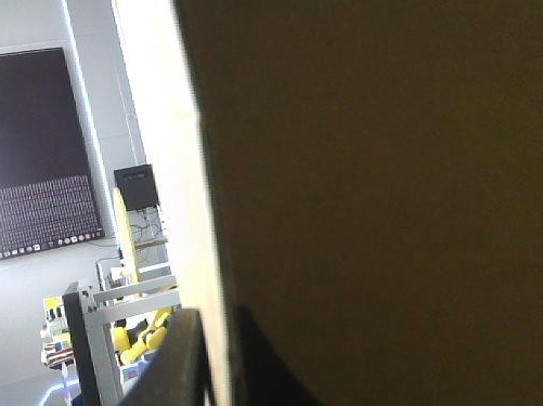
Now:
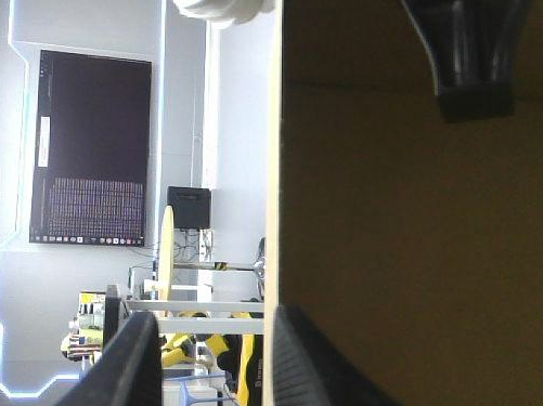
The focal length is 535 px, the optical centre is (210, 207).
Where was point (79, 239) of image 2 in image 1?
[36, 247]
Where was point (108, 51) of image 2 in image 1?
[13, 45]
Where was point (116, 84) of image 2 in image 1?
[31, 79]
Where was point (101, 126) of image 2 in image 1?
[27, 125]
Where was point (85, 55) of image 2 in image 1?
out of view
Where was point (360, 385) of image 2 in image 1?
on the gripper
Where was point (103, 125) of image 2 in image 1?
[29, 124]
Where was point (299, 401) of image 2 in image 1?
on the gripper
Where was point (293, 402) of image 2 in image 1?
on the gripper
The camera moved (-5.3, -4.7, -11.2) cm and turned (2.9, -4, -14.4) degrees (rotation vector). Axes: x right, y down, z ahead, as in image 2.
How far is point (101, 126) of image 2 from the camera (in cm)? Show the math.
Match in image 1: (27, 125)
Lens distortion: small
Corrected for the turn = (27, 125) rotated by (-2.9, 4, 14.4) degrees = (91, 117)
Parallax in x = 91 - 101 = -10 px
Pixels from centre = 91 - 210 = -119 px
Depth = (focal length * move right - pixels from centre * move ahead) / parallax = (535 * (-5.3) - (-119) * (-11.2)) / (-10) = (-2835.5 - 1332.8) / (-10) = -4168.3 / (-10) = 416.8 cm
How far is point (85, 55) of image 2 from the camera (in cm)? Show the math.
Match in image 1: out of view, so can't triangulate
Depth by eye ≈ 420.7 cm
